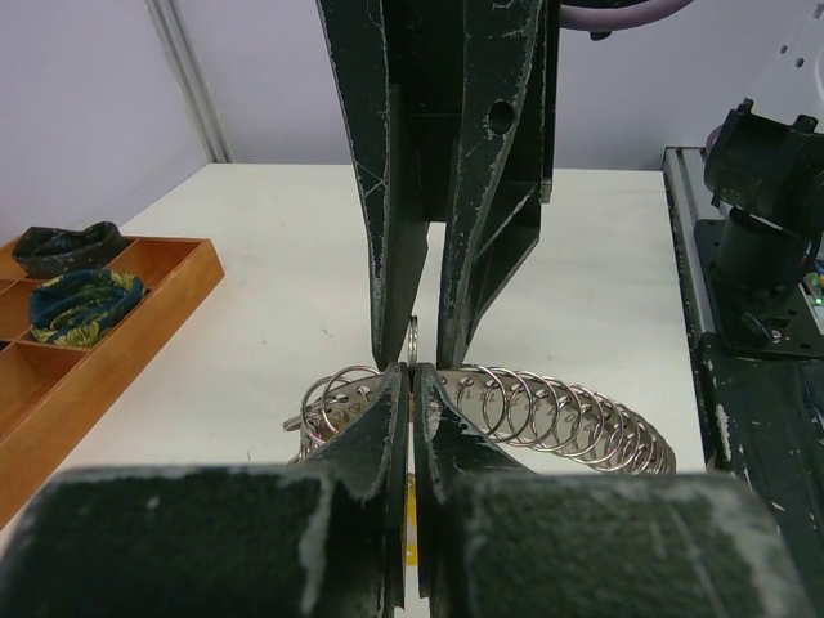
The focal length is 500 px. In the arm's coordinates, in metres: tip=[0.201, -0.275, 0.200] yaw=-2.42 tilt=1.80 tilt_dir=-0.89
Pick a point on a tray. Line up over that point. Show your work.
Tray: pixel (56, 389)
Spot straight below the gripper: below the picture
Offset right in the picture ≈ -0.288 m
Offset up in the picture ≈ 0.154 m
Picture right, in the arm's axes = (cos(yaw), sin(yaw)) = (cos(-2.42), sin(-2.42)) = (-0.751, -0.661)
Picture up, in the arm's axes = (-sin(yaw), cos(yaw)) = (0.661, -0.751)
Move = offset right × picture right + offset up × picture up = -0.288 × (-0.751, -0.661) + 0.154 × (0.661, -0.751) = (0.318, 0.075) m
Goal = tip + move = (0.201, -0.275) + (0.318, 0.075) = (0.519, -0.200) m
Length of the move = √(0.318² + 0.075²) = 0.327 m
Lined up before moving (within 0.02 m)? 0.327 ≥ 0.02, so no
